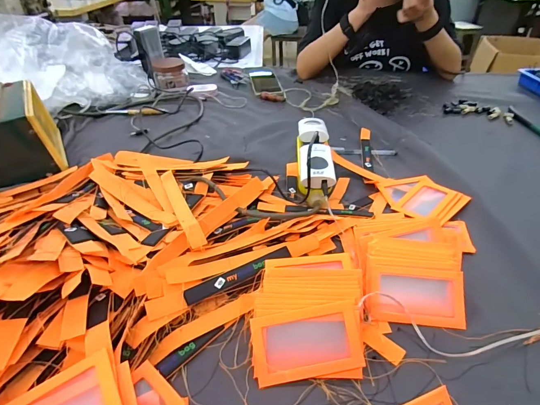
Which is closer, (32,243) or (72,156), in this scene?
(32,243)

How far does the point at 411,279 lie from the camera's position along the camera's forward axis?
0.363 meters

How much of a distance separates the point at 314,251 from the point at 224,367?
179mm

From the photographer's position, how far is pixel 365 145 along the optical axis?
649 millimetres

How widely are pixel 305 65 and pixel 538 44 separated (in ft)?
7.266

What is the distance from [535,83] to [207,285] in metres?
1.012

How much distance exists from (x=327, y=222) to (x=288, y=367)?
0.223 meters

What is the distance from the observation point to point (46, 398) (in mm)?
263

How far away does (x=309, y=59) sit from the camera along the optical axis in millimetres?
896

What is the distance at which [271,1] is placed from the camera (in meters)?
2.204

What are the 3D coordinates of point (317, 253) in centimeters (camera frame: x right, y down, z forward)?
(6.5, 7.0, 42.6)

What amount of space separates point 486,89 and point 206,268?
932 mm

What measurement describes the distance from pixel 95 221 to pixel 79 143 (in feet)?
1.099

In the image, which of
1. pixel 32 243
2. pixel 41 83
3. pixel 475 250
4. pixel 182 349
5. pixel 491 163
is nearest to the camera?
pixel 182 349

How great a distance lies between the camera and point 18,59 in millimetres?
714

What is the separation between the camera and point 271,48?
2.296 meters

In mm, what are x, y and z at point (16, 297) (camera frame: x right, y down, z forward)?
(-207, 80, 279)

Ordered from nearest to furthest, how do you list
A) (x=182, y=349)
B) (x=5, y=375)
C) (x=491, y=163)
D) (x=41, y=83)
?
(x=5, y=375) < (x=182, y=349) < (x=491, y=163) < (x=41, y=83)

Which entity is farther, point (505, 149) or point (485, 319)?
point (505, 149)

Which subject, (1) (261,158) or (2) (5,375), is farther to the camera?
(1) (261,158)

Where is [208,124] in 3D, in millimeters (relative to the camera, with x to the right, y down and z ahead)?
(-137, -176, 765)

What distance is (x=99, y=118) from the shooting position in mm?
796

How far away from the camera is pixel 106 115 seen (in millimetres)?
807
